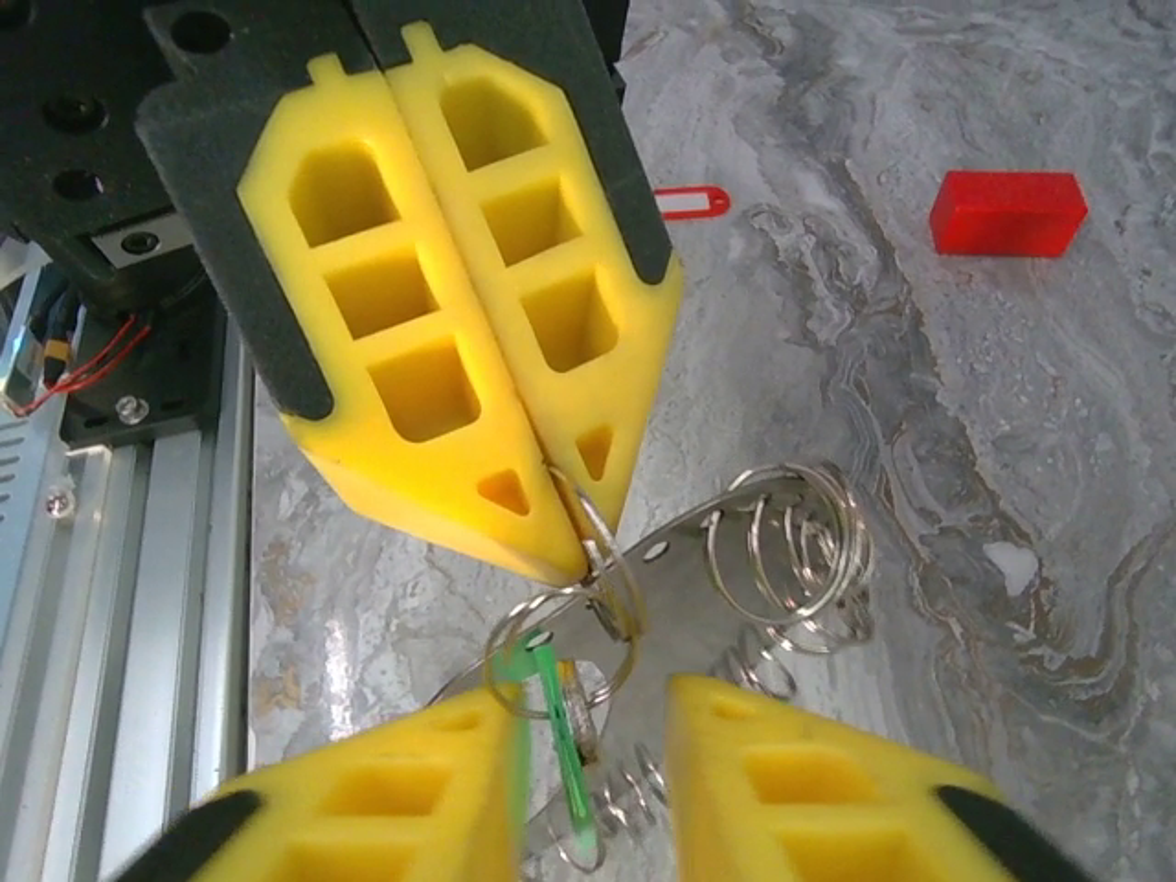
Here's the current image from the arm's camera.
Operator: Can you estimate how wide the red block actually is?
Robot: About 3.9 cm.
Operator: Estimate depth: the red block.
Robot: About 33.9 cm.
